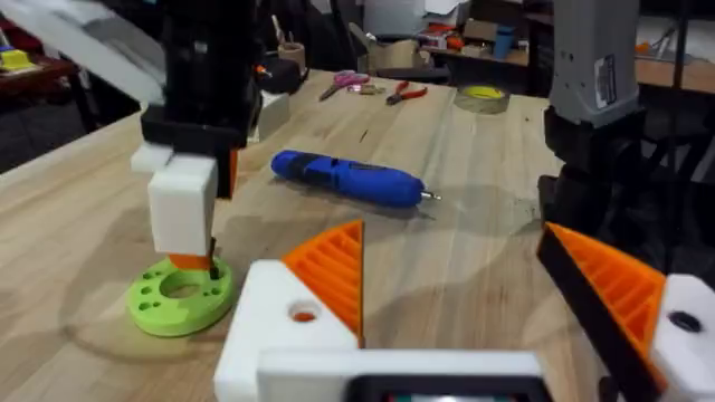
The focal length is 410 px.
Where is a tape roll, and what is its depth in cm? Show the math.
Position in the image: (483, 99)
Endpoints: (456, 96), (508, 102)
Size in pixels = √((508 − 456)² + (102 − 96)²) = 52 px
True size ≈ 10.3 cm
Distance from the camera = focal length × true size ÷ size in pixels = 410 × 10.3 ÷ 52 = 81.2 cm
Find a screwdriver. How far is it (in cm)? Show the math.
Position in the image: (383, 185)
Endpoints: (352, 197), (360, 164)
Size in pixels = √((360 − 352)² + (197 − 164)²) = 34 px
True size ≈ 4.3 cm
Distance from the camera = focal length × true size ÷ size in pixels = 410 × 4.3 ÷ 34 = 51.9 cm
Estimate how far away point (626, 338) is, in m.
0.138
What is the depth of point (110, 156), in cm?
59.9
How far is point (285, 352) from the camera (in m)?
0.106
